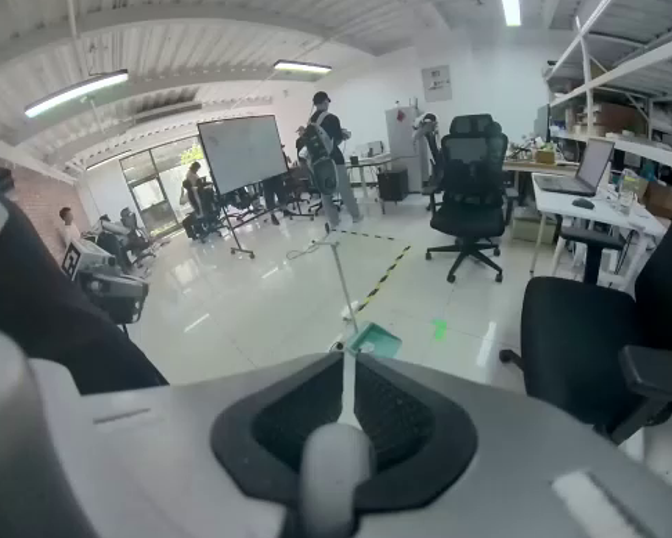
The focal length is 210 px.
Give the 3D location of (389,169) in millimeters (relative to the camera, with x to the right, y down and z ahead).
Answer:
(990, -1872, 3598)

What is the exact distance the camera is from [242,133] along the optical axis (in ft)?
7.771

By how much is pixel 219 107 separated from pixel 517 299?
22.090 feet

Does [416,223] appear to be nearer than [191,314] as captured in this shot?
No

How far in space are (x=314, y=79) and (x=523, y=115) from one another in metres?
4.392

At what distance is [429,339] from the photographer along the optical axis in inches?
44.36

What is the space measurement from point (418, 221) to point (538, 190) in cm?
178.2

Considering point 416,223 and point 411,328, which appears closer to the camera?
point 411,328

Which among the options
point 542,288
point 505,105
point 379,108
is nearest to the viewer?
point 542,288

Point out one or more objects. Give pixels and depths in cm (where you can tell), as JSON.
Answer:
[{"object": "dustpan", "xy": [375, 343], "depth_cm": 118.6}, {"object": "handle", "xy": [332, 465]}]

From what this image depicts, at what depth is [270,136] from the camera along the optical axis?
2.684 m

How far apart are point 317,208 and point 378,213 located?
1.281 metres

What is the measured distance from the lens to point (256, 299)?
6.099 ft

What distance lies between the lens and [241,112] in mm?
4730

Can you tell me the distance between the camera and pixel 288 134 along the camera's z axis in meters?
5.326

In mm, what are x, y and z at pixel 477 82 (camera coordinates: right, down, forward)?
(2181, -2901, 2120)

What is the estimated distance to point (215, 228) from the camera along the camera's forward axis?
3.938 metres

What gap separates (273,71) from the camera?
3.196 meters
